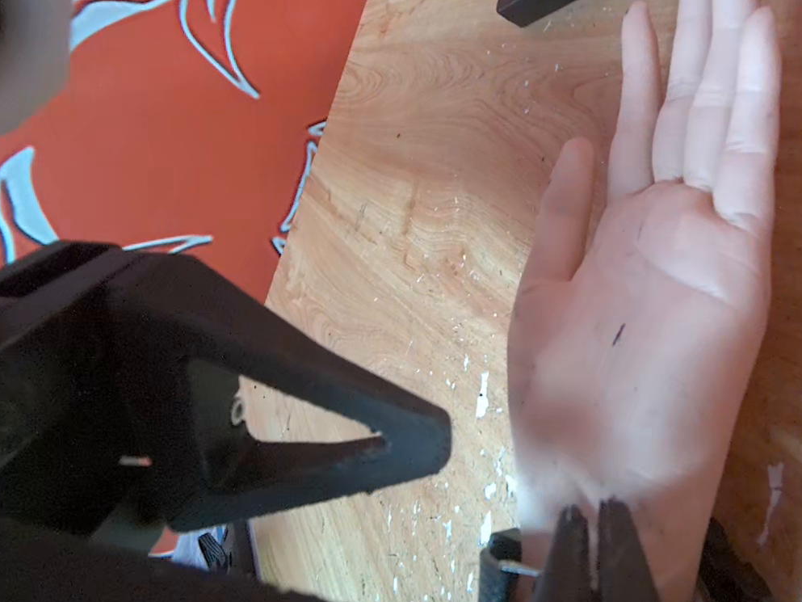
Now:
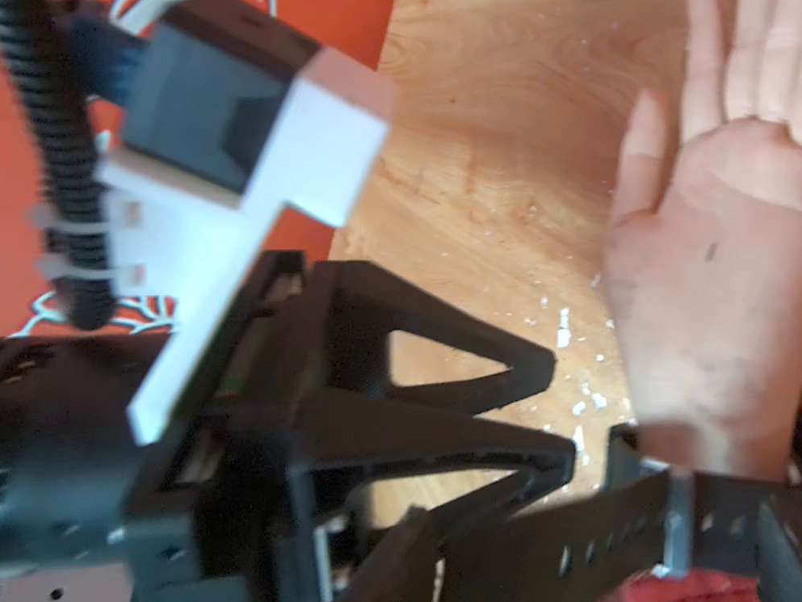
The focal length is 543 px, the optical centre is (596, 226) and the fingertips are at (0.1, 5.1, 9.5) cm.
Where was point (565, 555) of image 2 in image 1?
out of view
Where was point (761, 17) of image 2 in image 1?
[692, 70]
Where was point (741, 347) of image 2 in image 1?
[637, 458]
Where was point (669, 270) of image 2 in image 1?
[572, 351]
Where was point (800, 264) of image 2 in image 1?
[712, 362]
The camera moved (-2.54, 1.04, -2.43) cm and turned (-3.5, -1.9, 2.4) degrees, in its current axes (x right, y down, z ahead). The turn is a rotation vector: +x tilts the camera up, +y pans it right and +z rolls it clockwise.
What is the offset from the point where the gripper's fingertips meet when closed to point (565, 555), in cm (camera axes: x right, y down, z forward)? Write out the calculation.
Same point in image 1: out of view, so can't triangulate
Depth by eye ≈ 11.2 cm
Right of the camera ≈ -0.6 cm
Down from the camera ≈ 6.3 cm
From the fingertips = (right, down, depth) - fingertips = (-0.6, 6.3, 11.2) - (0.1, 5.1, 9.5) = (-0.7, 1.2, 1.7) cm
Would the fingertips close on that exact spot? no
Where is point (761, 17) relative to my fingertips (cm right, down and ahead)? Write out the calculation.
Same point in image 1: (692, 70)
Lens distortion: small
Without the rotation = (692, 70) rotated by (3.5, 1.9, -2.4) degrees = (705, 28)
Disparity in x = 705 - 761 = -56 px
Pixels from centre = 705 - 596 = 109 px
Depth = (focal length × move right - pixels from centre × move ahead) / disparity = (543 × (-2.54) - 109 × (-2.43)) / (-56) = (-1379.22 - (-264.87)) / (-56) = -1114.35 / (-56) = 19.9 cm
Right of the camera ≈ 6.1 cm
Down from the camera ≈ -7.2 cm
From the fingertips = (right, down, depth) - fingertips = (6.1, -7.2, 19.9) - (0.1, 5.1, 9.5) = (6.0, -12.3, 10.4) cm
Would the fingertips close on that exact spot? no
